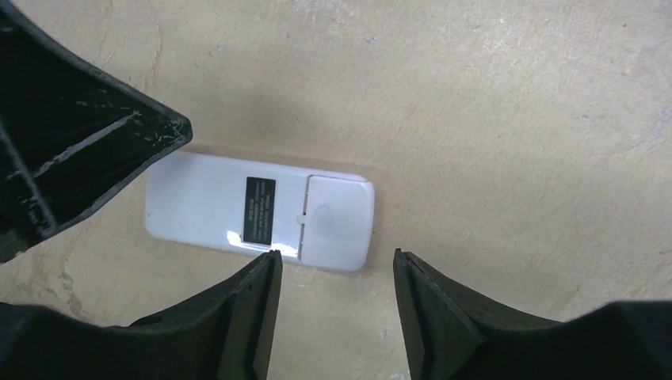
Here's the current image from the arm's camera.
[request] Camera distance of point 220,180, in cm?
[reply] It's about 19.2 centimeters away.
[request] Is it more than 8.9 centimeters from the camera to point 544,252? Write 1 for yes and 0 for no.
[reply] 1
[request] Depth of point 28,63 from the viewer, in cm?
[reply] Approximately 10.7 centimeters.
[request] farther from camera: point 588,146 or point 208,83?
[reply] It would be point 208,83.
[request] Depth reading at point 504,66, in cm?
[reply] 17.8 centimeters.
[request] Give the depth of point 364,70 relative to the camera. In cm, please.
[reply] I'd estimate 19.1 centimeters.
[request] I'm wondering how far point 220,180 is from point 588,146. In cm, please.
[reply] I'd say 19.6 centimeters.
